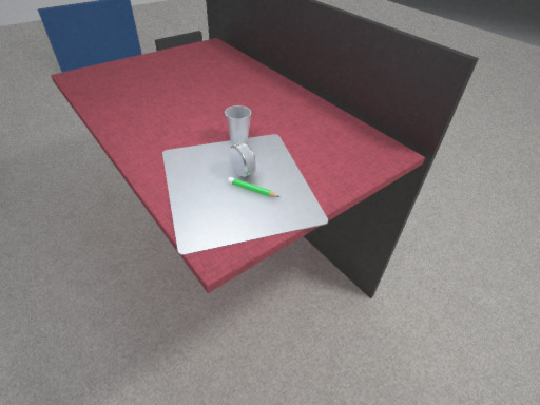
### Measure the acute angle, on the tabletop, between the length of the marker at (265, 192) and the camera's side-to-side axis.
About 24 degrees.

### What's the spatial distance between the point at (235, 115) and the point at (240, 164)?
About 215 mm.

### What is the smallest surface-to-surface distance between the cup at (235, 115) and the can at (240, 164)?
About 83 mm.

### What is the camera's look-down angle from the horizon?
About 44 degrees.

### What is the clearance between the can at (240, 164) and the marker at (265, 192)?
About 15 mm.

